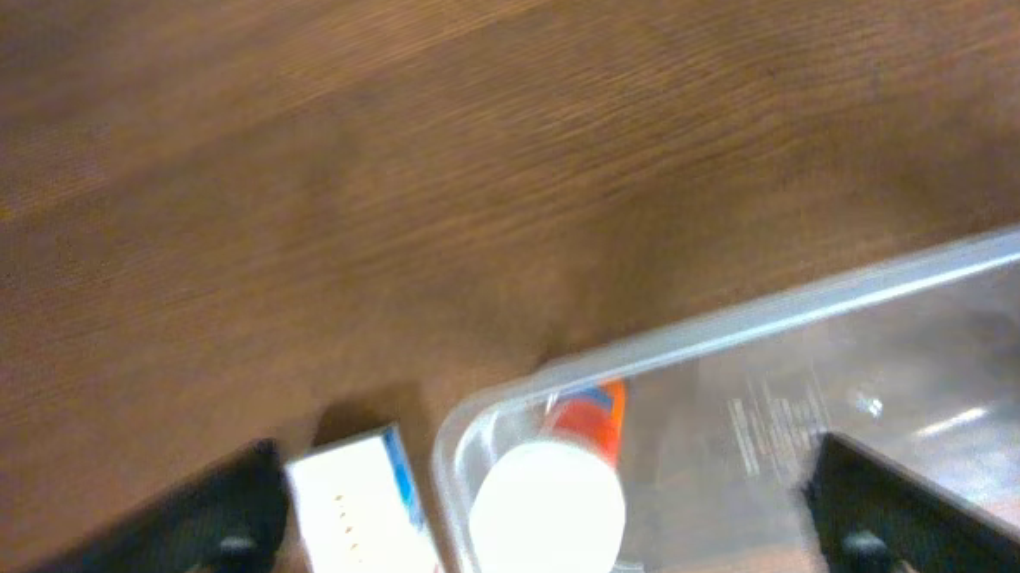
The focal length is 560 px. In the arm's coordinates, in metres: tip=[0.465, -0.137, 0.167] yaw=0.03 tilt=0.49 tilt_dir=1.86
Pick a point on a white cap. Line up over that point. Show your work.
White cap: at (546, 523)
Going straight down, the gripper lands at: (601, 346)
Error right in the image ≈ -0.005 m
Error up in the image ≈ -0.025 m
Image right, in the arm's axes = (cos(yaw), sin(yaw)) = (cos(0.03), sin(0.03)) = (1.000, 0.030)
Image up, in the arm's axes = (-sin(yaw), cos(yaw)) = (-0.030, 1.000)
Move = error right * image right + error up * image up = -0.005 * (1.000, 0.030) + (-0.025) * (-0.030, 1.000) = (-0.004, -0.025) m
Target = tip + move = (0.465, -0.137) + (-0.004, -0.025) = (0.461, -0.162) m
Length of the move = sqrt((-0.004)^2 + (-0.025)^2) = 0.025 m
Lined up before the move (within 0.02 m)? 0.025 >= 0.02, so no
